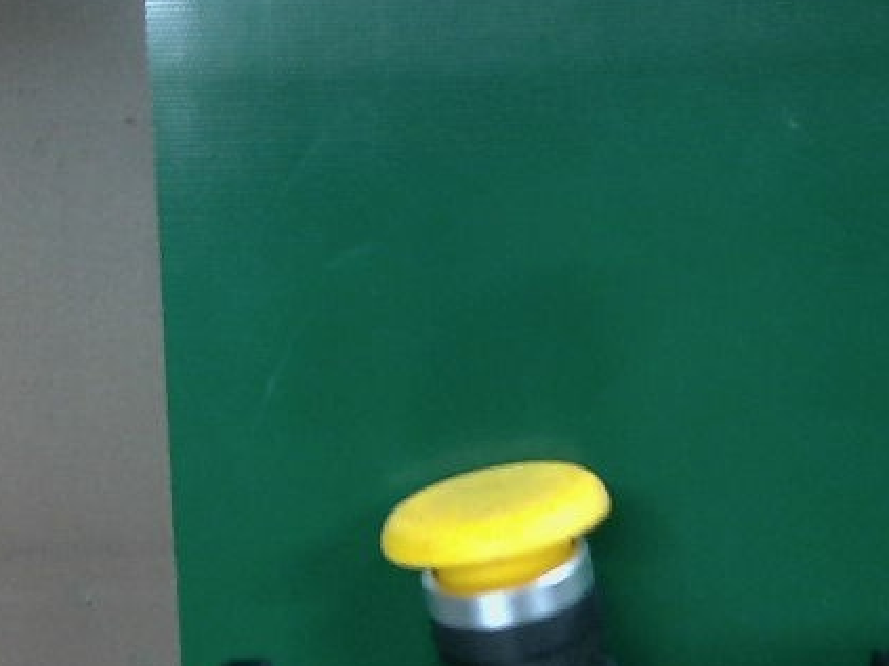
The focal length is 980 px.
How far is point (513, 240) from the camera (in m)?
0.176
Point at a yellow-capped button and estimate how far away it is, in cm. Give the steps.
Location: (492, 526)
Edge pixels: (383, 550), (608, 505)
Apparent span = sqrt((608 - 383)**2 + (550 - 505)**2) = 229 px
Real span ~ 3.7 cm
Depth = focal length * real span / apparent span = 980 * 3.7 / 229 = 15.8 cm
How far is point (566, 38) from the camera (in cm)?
17.4
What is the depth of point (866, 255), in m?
0.176
